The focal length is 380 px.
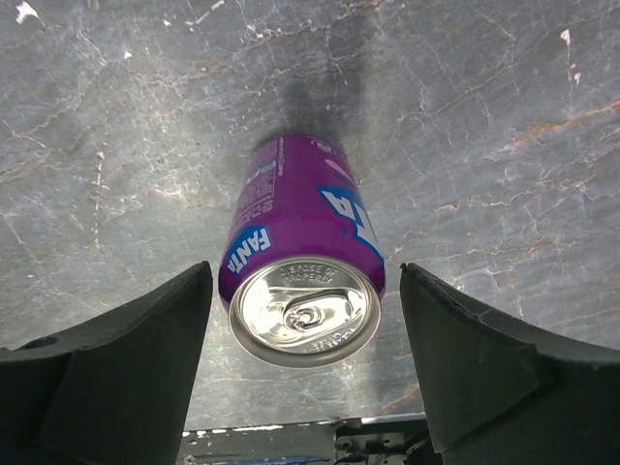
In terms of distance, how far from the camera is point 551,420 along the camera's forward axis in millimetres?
58

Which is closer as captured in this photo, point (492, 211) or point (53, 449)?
point (53, 449)

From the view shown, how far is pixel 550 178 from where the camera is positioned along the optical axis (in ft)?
0.78

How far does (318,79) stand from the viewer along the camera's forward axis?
200mm

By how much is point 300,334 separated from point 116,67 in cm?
16.3

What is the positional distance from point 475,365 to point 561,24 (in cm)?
19.9

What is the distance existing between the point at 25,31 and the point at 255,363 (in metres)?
0.26

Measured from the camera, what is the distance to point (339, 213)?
0.448ft

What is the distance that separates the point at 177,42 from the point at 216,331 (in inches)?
7.98

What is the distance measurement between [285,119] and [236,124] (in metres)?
0.03

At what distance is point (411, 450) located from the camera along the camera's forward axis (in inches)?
14.38

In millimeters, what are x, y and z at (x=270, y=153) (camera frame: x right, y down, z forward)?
(-19, -40, 188)

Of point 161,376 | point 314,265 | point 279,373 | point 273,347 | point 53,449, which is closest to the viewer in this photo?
point 53,449

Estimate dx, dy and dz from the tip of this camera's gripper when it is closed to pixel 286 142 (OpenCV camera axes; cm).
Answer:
(-1.0, -6.4, 4.7)

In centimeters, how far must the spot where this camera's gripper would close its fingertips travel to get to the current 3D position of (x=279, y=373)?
20.5

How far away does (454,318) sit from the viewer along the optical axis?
91 millimetres

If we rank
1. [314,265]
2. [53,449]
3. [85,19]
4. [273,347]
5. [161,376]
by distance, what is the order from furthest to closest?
1. [85,19]
2. [273,347]
3. [314,265]
4. [161,376]
5. [53,449]

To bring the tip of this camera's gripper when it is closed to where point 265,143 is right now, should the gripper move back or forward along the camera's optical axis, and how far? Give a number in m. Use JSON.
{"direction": "forward", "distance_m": 0.066}

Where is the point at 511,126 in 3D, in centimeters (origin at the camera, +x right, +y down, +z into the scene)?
(11.8, -6.3, 21.9)

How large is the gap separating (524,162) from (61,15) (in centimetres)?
26.3

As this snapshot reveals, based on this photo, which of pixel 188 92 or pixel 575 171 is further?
pixel 575 171

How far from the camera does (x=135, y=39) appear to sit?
0.18 meters

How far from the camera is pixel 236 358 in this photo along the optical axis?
0.31 meters

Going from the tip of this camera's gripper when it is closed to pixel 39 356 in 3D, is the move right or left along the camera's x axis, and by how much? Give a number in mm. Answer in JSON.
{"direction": "left", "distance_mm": 45}

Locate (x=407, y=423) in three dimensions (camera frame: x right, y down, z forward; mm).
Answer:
(97, 188, 372)

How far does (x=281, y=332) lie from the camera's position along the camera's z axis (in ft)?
0.46

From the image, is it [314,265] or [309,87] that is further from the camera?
[309,87]
